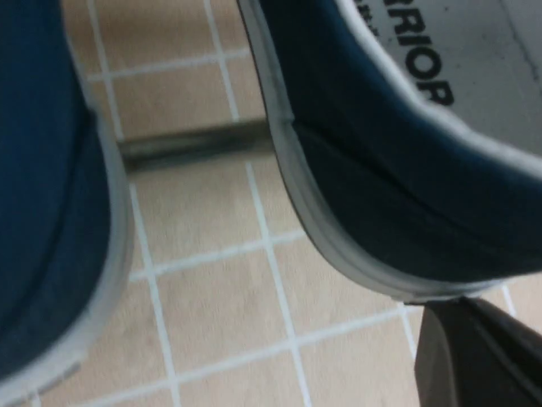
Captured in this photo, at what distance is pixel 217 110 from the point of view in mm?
222

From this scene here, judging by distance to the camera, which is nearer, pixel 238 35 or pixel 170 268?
pixel 170 268

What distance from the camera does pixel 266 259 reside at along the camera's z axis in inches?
8.32

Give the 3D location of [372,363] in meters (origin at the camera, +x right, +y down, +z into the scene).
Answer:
(0.042, 0.065, 0.209)

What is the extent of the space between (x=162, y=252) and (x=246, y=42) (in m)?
0.102

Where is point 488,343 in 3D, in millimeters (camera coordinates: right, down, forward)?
(40, 26, 96)

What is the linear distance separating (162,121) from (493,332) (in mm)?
159

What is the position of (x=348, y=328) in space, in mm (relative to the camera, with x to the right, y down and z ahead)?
(32, 52, 211)

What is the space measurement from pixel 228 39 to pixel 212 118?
0.126 ft

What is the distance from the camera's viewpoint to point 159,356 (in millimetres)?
196

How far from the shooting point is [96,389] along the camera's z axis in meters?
0.189

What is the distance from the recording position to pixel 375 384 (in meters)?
0.207

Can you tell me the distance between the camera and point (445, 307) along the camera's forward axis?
0.107 m

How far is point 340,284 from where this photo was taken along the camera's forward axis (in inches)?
8.44

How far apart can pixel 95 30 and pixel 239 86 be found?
66 mm

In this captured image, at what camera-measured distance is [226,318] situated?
0.203 metres

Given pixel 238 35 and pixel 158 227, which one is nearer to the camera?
pixel 158 227

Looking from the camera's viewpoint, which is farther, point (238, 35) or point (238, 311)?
point (238, 35)

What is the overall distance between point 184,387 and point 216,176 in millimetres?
85

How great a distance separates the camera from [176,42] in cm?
22.5

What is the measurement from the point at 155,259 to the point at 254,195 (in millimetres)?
49
